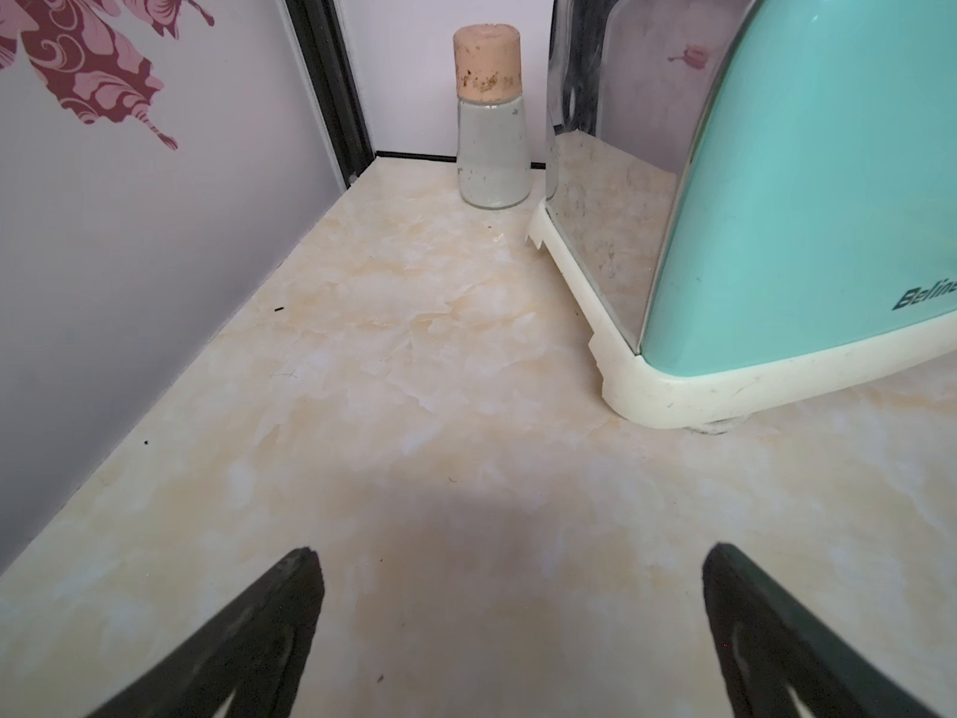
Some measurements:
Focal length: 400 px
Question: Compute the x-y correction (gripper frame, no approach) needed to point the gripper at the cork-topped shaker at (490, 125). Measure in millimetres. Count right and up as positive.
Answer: (-12, +91)

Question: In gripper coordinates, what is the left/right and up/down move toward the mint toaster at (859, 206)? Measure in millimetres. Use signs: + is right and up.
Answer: (+117, +67)

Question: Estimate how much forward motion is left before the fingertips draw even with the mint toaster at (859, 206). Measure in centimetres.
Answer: 7.5

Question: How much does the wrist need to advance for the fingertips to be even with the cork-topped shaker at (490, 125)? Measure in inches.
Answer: 11.7

